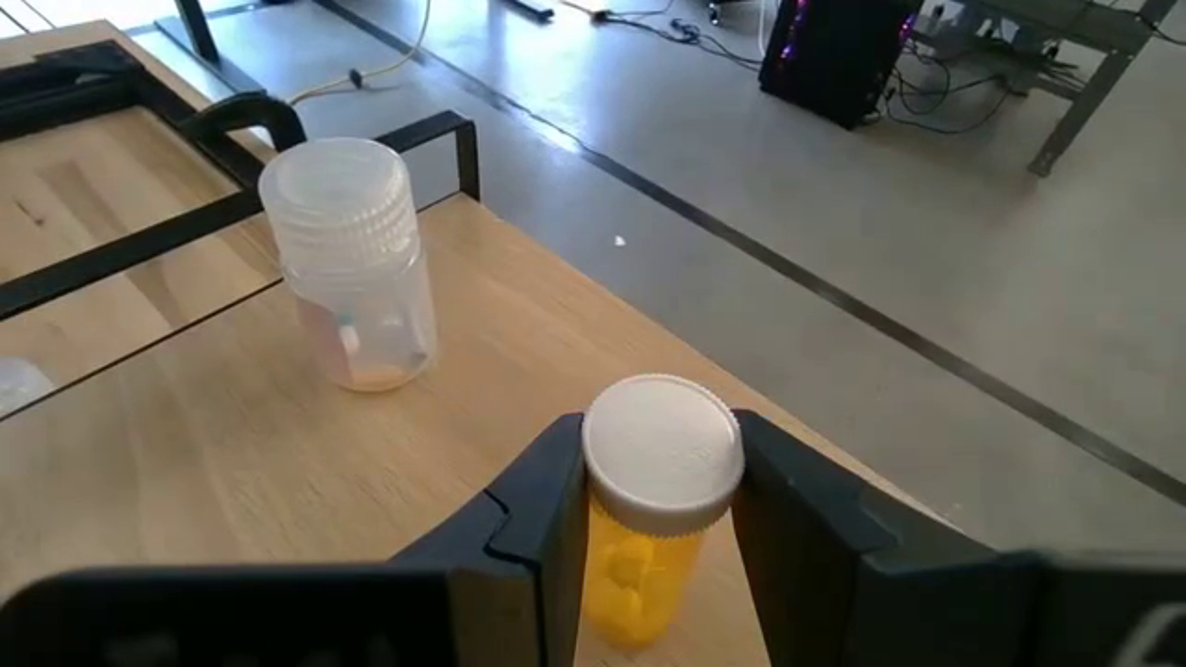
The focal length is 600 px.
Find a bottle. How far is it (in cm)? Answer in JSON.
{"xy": [336, 188], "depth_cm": 13.0}
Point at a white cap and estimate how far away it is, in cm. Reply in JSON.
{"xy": [660, 432], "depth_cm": 9.6}
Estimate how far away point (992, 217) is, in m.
2.086
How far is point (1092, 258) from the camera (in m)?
1.988
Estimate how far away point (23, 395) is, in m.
0.250
